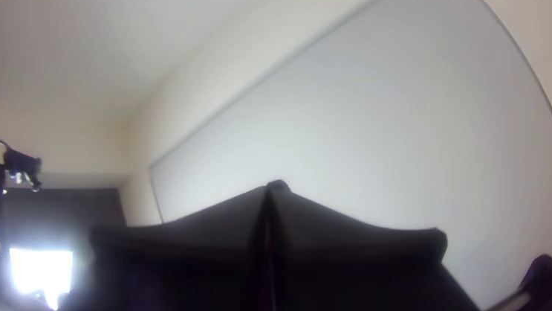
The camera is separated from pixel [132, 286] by 0.035 metres.
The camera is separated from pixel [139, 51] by 1.103 metres.
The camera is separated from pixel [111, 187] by 1.660 metres.
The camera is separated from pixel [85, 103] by 1.225 metres.
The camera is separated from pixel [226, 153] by 1.129 metres.
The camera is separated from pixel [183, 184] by 1.296 metres.
